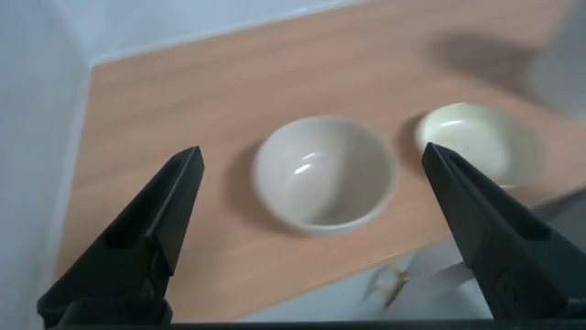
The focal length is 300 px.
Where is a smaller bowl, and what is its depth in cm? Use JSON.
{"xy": [324, 170], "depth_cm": 36.3}
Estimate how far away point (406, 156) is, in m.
0.389
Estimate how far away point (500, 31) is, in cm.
60.2
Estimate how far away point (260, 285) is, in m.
0.289
